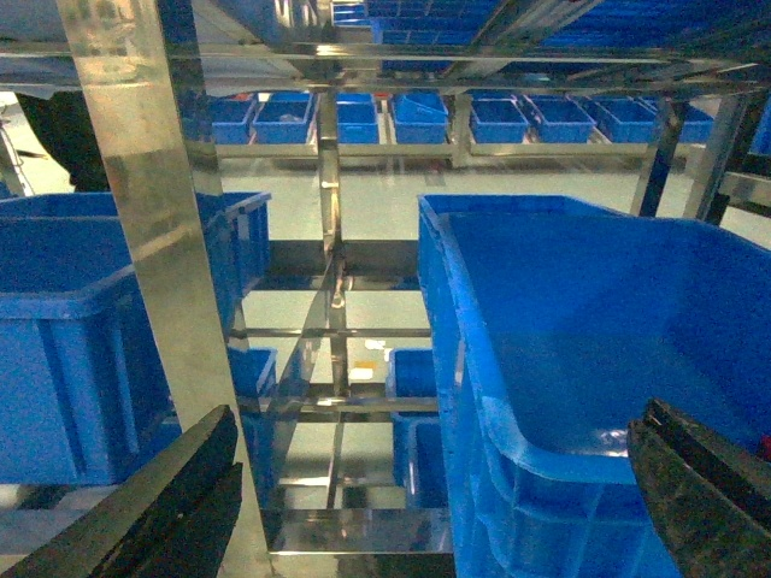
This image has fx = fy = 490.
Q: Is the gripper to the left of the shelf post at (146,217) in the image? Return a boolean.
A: False
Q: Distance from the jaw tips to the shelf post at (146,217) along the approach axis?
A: 13.9 centimeters.
